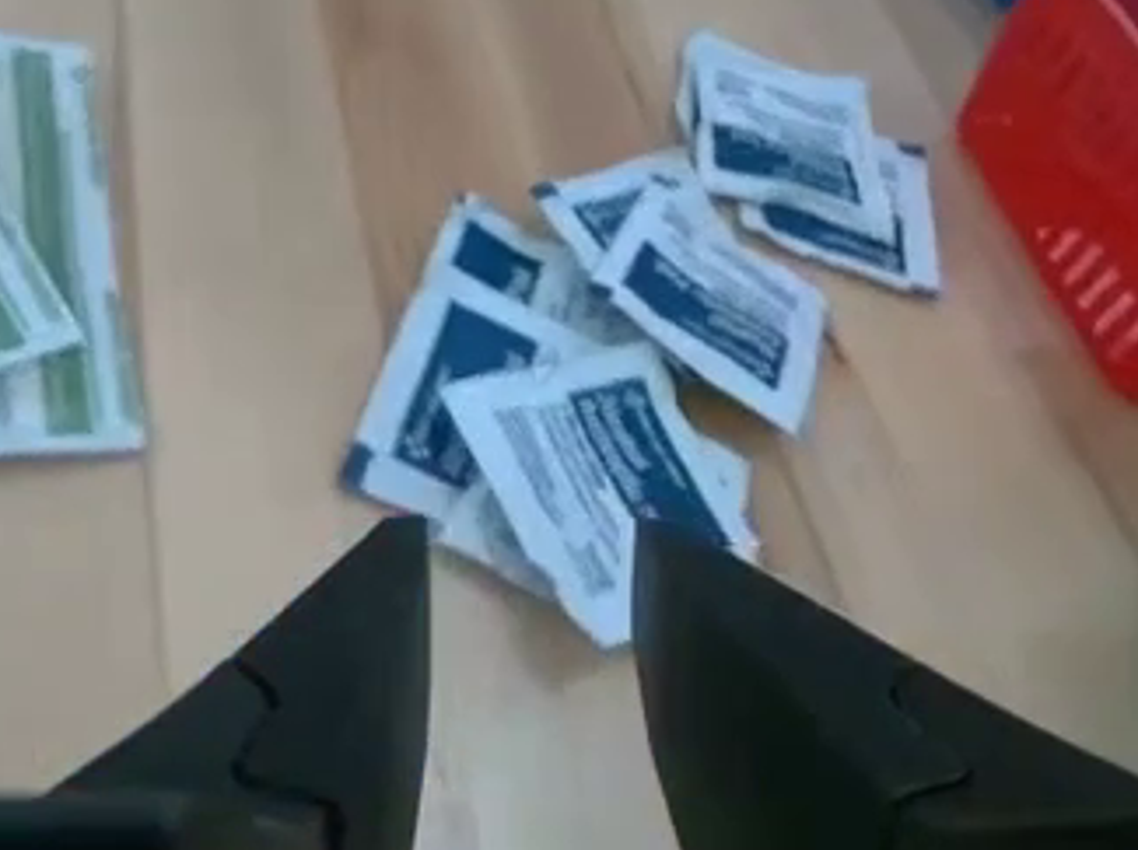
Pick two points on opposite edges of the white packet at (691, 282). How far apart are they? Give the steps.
True size ≈ 5.0 cm
Endpoints: (625, 232), (814, 377)
Size in the image = √((814 - 625)² + (377 - 232)²) = 238 px
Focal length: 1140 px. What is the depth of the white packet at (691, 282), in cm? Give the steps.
Distance = focal length · true size / size in the image = 1140 · 5.0 / 238 = 23.9 cm
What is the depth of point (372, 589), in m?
0.09
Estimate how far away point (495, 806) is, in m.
0.17
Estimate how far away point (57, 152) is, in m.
0.21
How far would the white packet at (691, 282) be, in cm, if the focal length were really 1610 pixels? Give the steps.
Distance = focal length · true size / size in the image = 1610 · 5.0 / 238 = 33.8 cm
